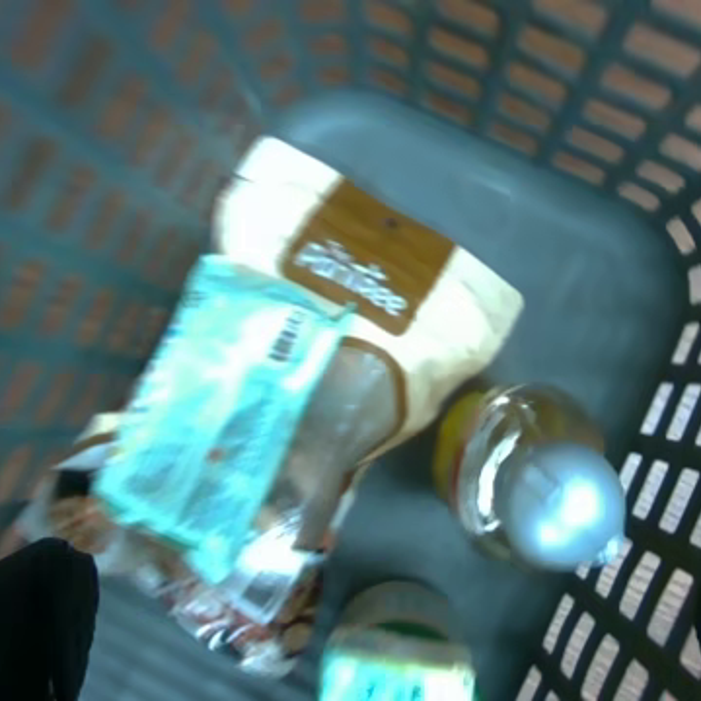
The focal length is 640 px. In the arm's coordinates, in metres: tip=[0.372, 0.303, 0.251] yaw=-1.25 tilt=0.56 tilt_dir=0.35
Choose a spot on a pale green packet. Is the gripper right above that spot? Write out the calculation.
Pale green packet: pixel (250, 343)
Spot straight below the gripper: (393, 465)
Error right in the image ≈ -0.063 m
Error up in the image ≈ 0.056 m
Image right, in the arm's axes = (cos(yaw), sin(yaw)) = (cos(-1.25), sin(-1.25)) = (0.315, -0.949)
Image up, in the arm's axes = (-sin(yaw), cos(yaw)) = (0.949, 0.315)
Move = error right · image right + error up · image up = -0.063 · (0.315, -0.949) + 0.056 · (0.949, 0.315) = (0.033, 0.077) m
New position = tip + move = (0.372, 0.303) + (0.033, 0.077) = (0.405, 0.380) m
Length of the move = √(0.033² + 0.077²) = 0.084 m
Lined up (within 0.02 m)? 0.084 ≥ 0.02, so no
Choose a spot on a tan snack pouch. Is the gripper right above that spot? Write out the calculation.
Tan snack pouch: pixel (304, 226)
Spot straight below the gripper: (393, 465)
Error right in the image ≈ -0.042 m
Error up in the image ≈ 0.113 m
Image right, in the arm's axes = (cos(yaw), sin(yaw)) = (cos(-1.25), sin(-1.25)) = (0.315, -0.949)
Image up, in the arm's axes = (-sin(yaw), cos(yaw)) = (0.949, 0.315)
Move = error right · image right + error up · image up = -0.042 · (0.315, -0.949) + 0.113 · (0.949, 0.315) = (0.094, 0.075) m
New position = tip + move = (0.372, 0.303) + (0.094, 0.075) = (0.466, 0.378) m
Length of the move = √(0.094² + 0.075²) = 0.120 m
Lined up (within 0.02 m)? 0.120 ≥ 0.02, so no
